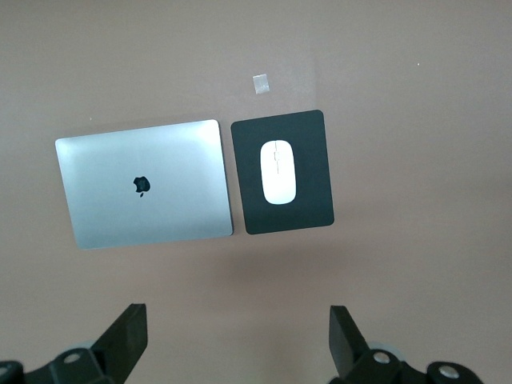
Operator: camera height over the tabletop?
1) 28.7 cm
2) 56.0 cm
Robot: 2
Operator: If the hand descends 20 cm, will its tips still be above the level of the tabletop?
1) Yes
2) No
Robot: 1
